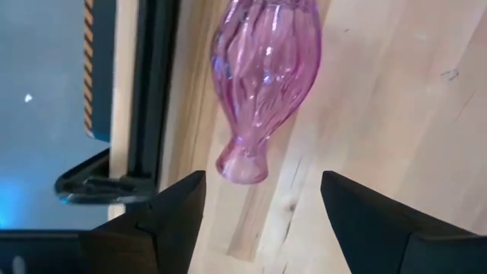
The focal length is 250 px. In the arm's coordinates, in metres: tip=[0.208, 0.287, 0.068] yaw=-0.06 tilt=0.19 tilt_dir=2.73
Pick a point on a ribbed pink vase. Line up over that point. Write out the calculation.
Ribbed pink vase: pixel (266, 46)
Going straight down, the gripper lands at: (277, 136)
Offset right in the image ≈ -0.004 m
Offset up in the image ≈ 0.058 m
Image right, in the arm's axes = (cos(yaw), sin(yaw)) = (cos(-0.06), sin(-0.06)) = (0.998, -0.060)
Image up, in the arm's axes = (-sin(yaw), cos(yaw)) = (0.060, 0.998)
Move = offset right × image right + offset up × image up = -0.004 × (0.998, -0.060) + 0.058 × (0.060, 0.998) = (-0.001, 0.058) m
New position = tip + move = (0.208, 0.287) + (-0.001, 0.058) = (0.207, 0.345) m
Distance to move = √((-0.001)² + 0.058²) = 0.058 m
Lined up to begin with (within 0.02 m)? 0.058 ≥ 0.02, so no
